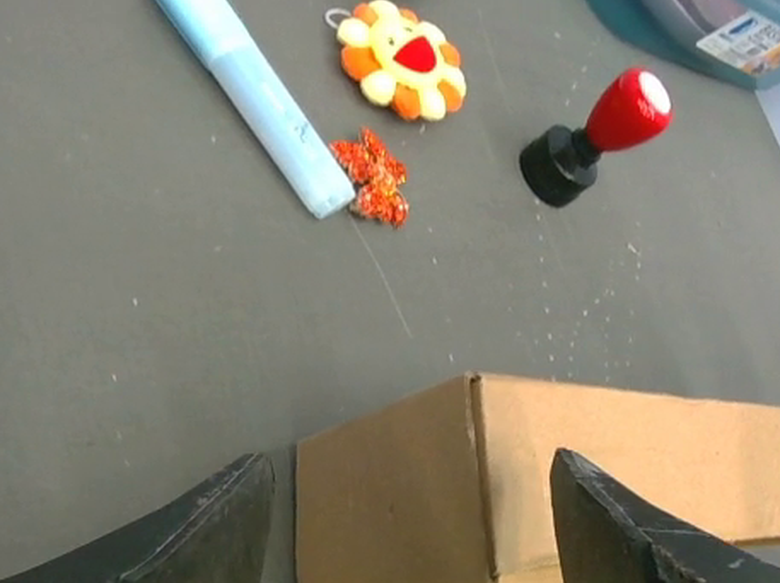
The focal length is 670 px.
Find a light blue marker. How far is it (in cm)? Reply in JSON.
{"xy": [193, 2], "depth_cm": 25.5}
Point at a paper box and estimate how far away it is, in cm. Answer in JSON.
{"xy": [424, 493], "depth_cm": 17.0}
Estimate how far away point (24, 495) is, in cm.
18.3
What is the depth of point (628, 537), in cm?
9.5
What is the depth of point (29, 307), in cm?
20.0
